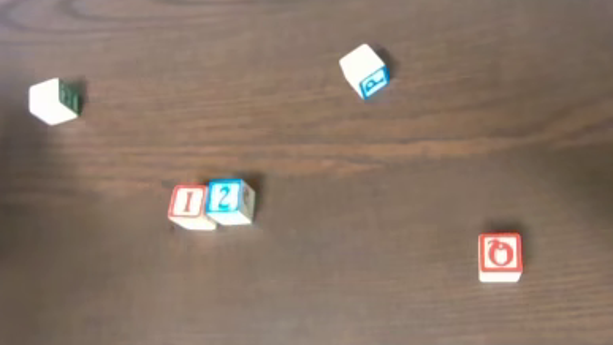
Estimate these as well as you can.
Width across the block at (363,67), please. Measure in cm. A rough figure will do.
3 cm

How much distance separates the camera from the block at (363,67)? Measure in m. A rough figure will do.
0.45 m

